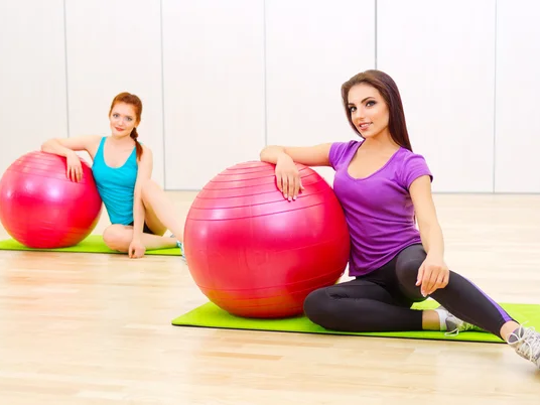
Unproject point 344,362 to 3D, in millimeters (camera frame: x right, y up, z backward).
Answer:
(205, -442, -2376)

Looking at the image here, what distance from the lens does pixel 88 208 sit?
4410mm

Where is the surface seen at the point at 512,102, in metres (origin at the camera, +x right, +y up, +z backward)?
(2.06, 0.85, -7.29)

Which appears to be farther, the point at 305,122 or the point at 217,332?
the point at 305,122

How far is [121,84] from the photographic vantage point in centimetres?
813

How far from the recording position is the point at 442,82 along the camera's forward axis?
7.42 meters

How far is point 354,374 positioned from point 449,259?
2051 mm

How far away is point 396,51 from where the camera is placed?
749 cm

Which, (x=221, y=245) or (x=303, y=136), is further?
(x=303, y=136)

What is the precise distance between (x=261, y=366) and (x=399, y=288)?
1.98ft

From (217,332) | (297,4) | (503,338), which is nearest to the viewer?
(503,338)

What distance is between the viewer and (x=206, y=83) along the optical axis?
797 centimetres

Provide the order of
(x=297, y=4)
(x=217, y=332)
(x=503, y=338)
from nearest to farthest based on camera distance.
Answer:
1. (x=503, y=338)
2. (x=217, y=332)
3. (x=297, y=4)

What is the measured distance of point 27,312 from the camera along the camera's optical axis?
3.09 meters

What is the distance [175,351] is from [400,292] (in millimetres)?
744

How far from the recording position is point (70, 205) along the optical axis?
14.2 feet

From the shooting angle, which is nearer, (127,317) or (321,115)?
(127,317)

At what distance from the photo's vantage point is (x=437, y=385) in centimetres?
216

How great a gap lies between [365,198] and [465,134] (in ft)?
16.0

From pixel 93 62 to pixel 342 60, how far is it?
2.40 m

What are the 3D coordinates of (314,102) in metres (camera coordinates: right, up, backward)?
(0.41, 0.91, -7.76)

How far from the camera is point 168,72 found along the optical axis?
8.03 metres

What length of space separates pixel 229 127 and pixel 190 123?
37 cm
